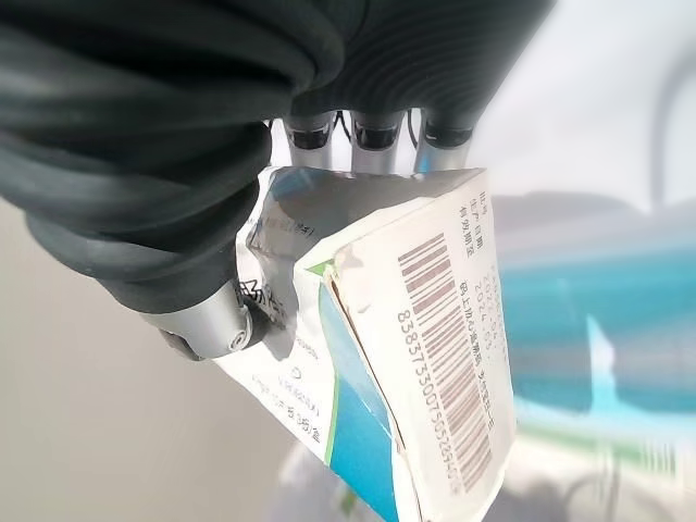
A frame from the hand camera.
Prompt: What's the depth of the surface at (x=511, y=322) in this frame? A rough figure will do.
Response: 23 cm.

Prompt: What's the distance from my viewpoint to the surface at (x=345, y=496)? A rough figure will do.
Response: 43 cm.

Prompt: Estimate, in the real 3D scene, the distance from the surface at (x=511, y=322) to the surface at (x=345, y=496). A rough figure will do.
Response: 35 cm.

